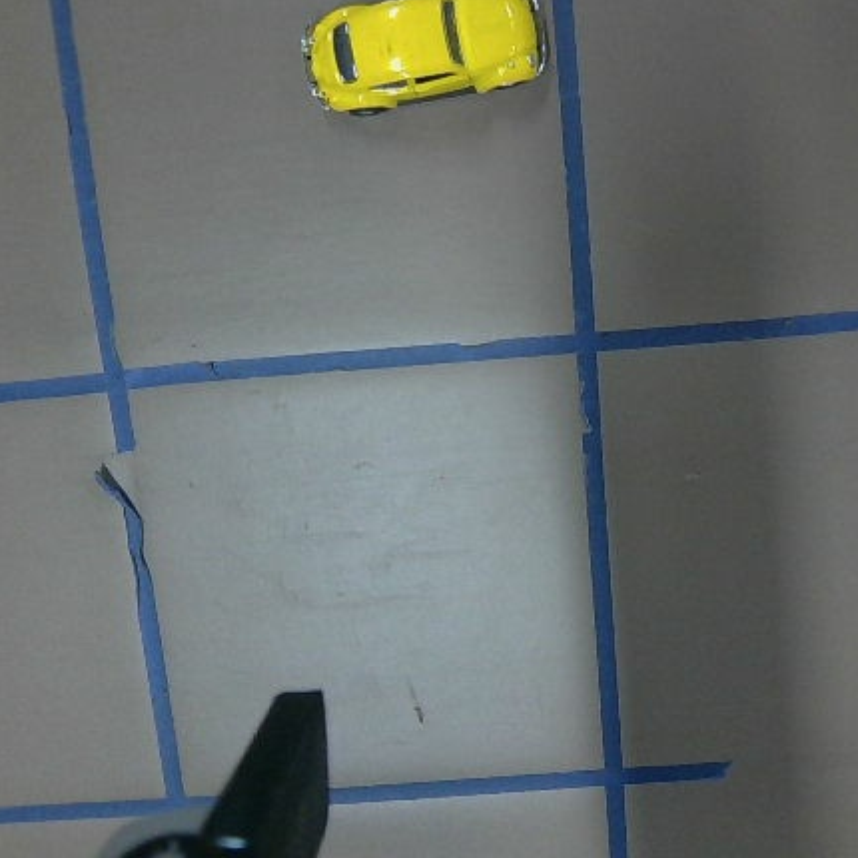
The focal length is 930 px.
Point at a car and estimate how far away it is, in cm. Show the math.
Location: (376, 58)
Edges: (308, 70), (543, 24)
Size in pixels = √((543 − 308)² + (70 − 24)²) = 239 px
Actual size ≈ 11.2 cm
Depth = focal length × actual size / size in pixels = 930 × 11.2 / 239 = 43.6 cm
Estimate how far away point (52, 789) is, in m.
0.512
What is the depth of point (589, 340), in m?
0.469
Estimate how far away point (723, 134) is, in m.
0.454
